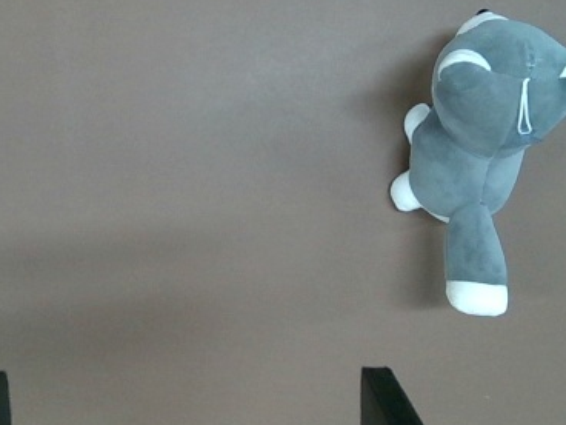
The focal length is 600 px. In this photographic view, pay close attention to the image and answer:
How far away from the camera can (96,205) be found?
608 millimetres

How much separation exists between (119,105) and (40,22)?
117mm

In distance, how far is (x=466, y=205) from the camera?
1.884ft

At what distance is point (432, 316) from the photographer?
0.671m

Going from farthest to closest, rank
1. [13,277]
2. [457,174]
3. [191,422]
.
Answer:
[191,422] > [13,277] > [457,174]

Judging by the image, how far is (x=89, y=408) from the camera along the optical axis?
63.5 cm

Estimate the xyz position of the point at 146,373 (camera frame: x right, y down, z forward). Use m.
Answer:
(-0.146, 0.170, 0.638)

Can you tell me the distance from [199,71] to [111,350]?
30.8cm

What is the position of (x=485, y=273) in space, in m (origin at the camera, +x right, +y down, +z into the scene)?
(0.177, 0.052, 0.550)

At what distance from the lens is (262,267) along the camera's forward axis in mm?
640

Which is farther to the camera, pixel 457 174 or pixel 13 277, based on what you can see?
pixel 13 277

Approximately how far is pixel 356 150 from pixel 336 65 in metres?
0.092

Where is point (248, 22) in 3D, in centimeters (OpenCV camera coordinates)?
(-3.6, -19.8, 60.5)

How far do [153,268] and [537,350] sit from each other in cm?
42.8

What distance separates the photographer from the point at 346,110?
63.1 cm

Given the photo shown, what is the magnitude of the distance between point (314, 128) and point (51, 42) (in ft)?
0.943

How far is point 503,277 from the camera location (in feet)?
1.830

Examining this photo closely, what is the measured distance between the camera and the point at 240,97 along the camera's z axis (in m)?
0.614

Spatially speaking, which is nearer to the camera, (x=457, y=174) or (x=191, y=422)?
(x=457, y=174)

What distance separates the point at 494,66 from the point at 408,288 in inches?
10.46

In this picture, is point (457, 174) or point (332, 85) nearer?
point (457, 174)

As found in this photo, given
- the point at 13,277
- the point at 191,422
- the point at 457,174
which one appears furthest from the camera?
the point at 191,422

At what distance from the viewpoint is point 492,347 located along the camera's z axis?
26.93 inches
